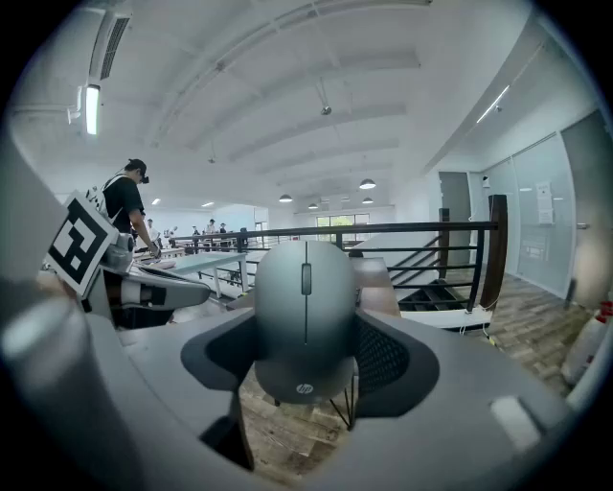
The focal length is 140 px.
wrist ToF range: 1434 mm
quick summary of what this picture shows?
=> A fisheye view of a gripper holding an HP computer mouse in a bright, open indoor workspace.
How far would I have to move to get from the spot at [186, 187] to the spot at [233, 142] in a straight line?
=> Approximately 264 centimeters
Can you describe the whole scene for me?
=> A gripper is holding a computer mouse up close to a wide-angle camera in a large white room with a curved ceiling. Behind it there's a dark railing around a stairwell, and a person in a black shirt and cap stands at the left near some tables. More people are visible further back, and there are frosted panels and a wood-look floor on the right.
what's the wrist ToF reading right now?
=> 1434 mm
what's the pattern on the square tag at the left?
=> black and white blocky marker pattern
